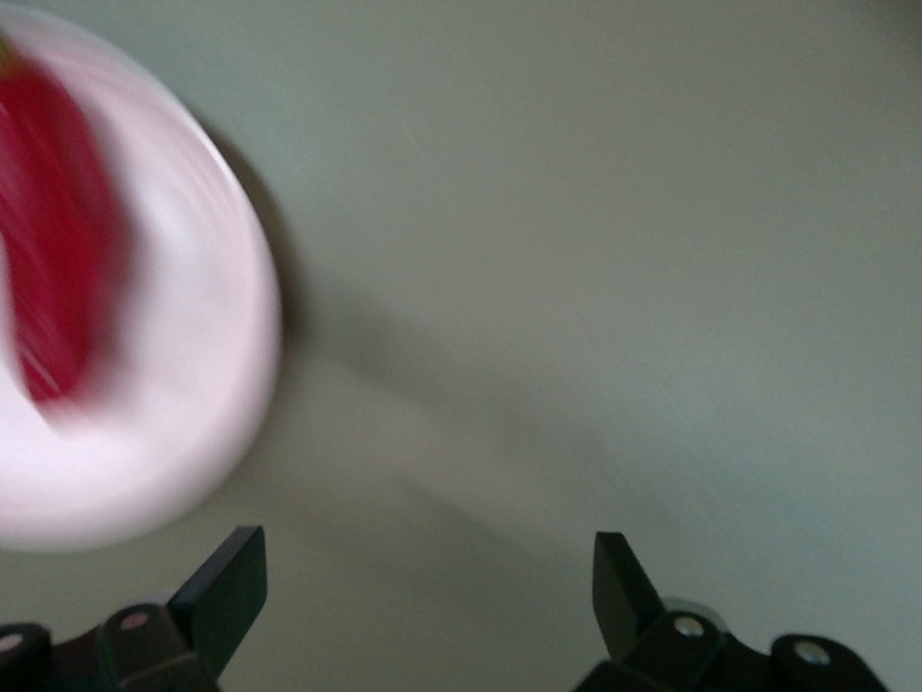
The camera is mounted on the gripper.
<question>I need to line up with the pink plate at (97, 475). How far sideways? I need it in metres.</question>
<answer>Lining my fingers up with the pink plate at (97, 475) takes a sideways move of 0.150 metres to the left.</answer>
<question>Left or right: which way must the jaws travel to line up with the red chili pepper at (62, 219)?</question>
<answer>Measured against the claw, the red chili pepper at (62, 219) lies left.</answer>
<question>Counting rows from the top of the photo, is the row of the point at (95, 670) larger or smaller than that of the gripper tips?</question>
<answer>The row number is larger for the point at (95, 670).</answer>
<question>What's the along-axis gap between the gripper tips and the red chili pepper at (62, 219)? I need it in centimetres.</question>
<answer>Moving straight along its axis, the tool tip reaches the level of the red chili pepper at (62, 219) after 6.9 centimetres.</answer>
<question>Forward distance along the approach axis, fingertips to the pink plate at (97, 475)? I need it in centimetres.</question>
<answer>Along the gripper's pointing direction, the pink plate at (97, 475) lies ahead of the fingertips by 7.6 centimetres.</answer>
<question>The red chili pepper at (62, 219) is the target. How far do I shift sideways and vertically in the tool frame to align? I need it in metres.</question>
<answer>The alignment correction needed for the red chili pepper at (62, 219) in the gripper's frame is 0.152 metres to the left and 0.110 metres up.</answer>
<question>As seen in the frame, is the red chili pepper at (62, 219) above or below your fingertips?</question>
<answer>The red chili pepper at (62, 219) appears above the fingertips in the frame.</answer>
